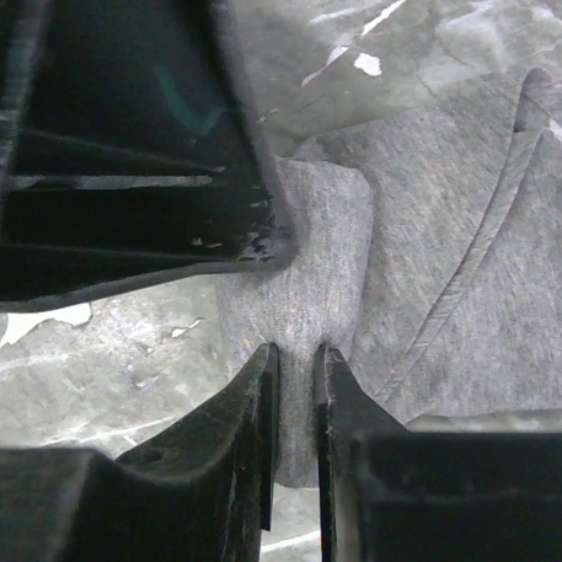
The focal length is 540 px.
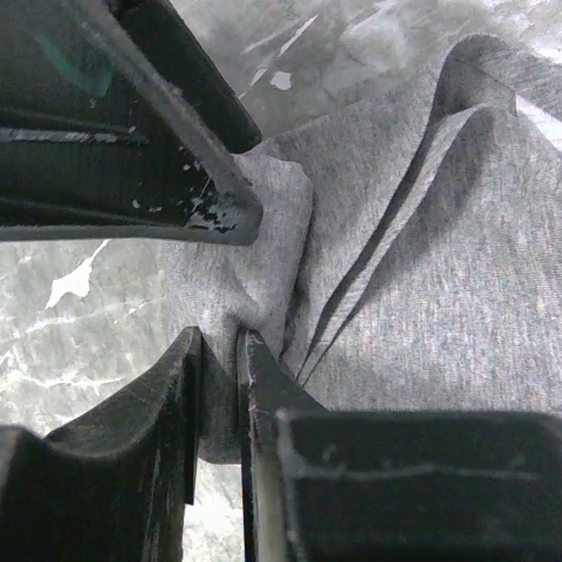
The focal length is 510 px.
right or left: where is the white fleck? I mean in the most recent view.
left
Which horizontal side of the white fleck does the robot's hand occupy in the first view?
right
